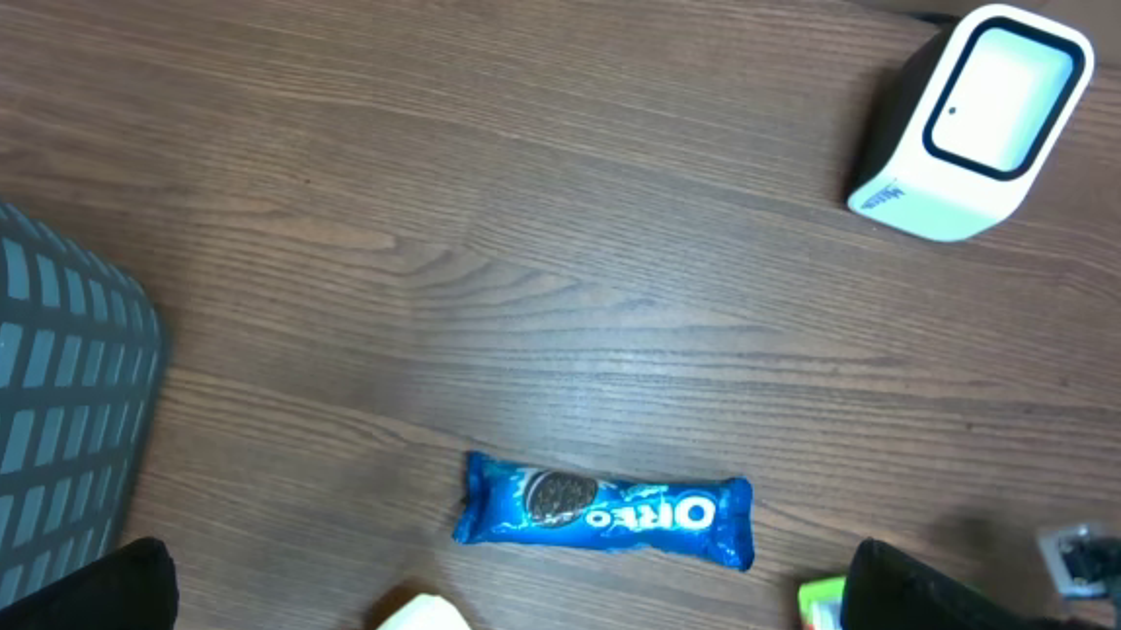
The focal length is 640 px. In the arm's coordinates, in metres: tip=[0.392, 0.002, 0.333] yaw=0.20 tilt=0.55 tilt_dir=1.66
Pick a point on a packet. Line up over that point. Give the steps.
Packet: pixel (533, 506)
Spot straight below the gripper: (462, 444)
Offset right in the picture ≈ 0.044 m
Offset up in the picture ≈ -0.035 m
Picture right, in the arm's axes = (cos(yaw), sin(yaw)) = (cos(0.20), sin(0.20)) = (0.980, 0.199)
Picture up, in the arm's axes = (-sin(yaw), cos(yaw)) = (-0.199, 0.980)
Move = offset right × picture right + offset up × picture up = 0.044 × (0.980, 0.199) + (-0.035) × (-0.199, 0.980) = (0.050, -0.026) m
Goal = tip + move = (0.392, 0.002) + (0.050, -0.026) = (0.442, -0.024) m
Distance to move = √(0.050² + (-0.026)²) = 0.056 m
Lined up to begin with (within 0.02 m)? 0.056 ≥ 0.02, so no
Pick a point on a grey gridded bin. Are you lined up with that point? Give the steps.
Grey gridded bin: pixel (18, 330)
Spot straight below the gripper: (462, 444)
Offset right in the picture ≈ -0.173 m
Offset up in the picture ≈ 0.051 m
Picture right, in the arm's axes = (cos(yaw), sin(yaw)) = (cos(0.20), sin(0.20)) = (0.980, 0.199)
Picture up, in the arm's axes = (-sin(yaw), cos(yaw)) = (-0.199, 0.980)
Move = offset right × picture right + offset up × picture up = -0.173 × (0.980, 0.199) + 0.051 × (-0.199, 0.980) = (-0.180, 0.016) m
Goal = tip + move = (0.392, 0.002) + (-0.180, 0.016) = (0.212, 0.018) m
Distance to move = √((-0.180)² + 0.016²) = 0.181 m
Lined up (within 0.02 m)? 0.181 ≥ 0.02, so no
